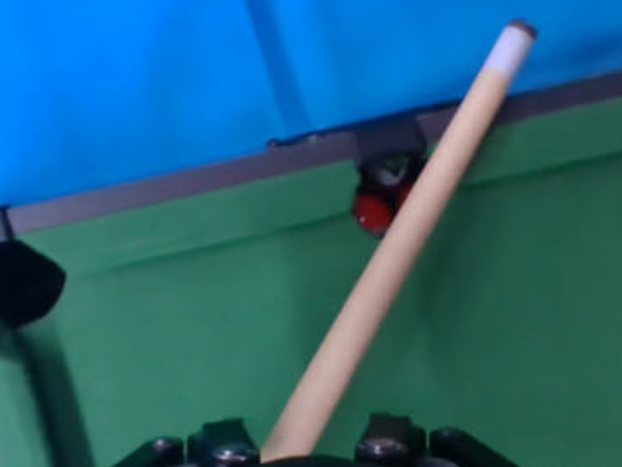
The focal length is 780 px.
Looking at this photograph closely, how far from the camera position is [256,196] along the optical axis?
273mm

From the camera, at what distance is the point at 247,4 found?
0.33m

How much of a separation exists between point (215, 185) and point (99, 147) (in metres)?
0.09

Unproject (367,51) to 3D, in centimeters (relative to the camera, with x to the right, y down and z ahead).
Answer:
(2.4, -7.9, 33.5)

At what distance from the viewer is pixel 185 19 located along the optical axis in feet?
1.09

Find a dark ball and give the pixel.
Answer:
(389, 172)

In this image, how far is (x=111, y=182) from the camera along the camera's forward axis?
1.117 feet

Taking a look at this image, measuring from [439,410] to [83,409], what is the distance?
13.6cm

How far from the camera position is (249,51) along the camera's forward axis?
0.33 m

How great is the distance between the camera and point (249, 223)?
0.28 m

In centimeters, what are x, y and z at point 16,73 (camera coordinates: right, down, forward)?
(-12.5, -6.8, 33.3)

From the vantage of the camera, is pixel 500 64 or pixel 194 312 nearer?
pixel 500 64

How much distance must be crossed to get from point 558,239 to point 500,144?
0.159ft

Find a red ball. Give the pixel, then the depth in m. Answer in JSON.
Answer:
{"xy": [370, 213], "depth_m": 0.313}

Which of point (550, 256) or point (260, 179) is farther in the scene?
point (550, 256)

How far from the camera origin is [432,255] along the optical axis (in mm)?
294

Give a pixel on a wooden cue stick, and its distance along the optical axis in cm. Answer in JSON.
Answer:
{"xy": [403, 239], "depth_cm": 26.4}

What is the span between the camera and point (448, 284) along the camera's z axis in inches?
11.66

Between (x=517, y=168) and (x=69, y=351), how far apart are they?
17.9 cm

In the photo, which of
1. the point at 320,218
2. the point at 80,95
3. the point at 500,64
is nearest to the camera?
the point at 500,64
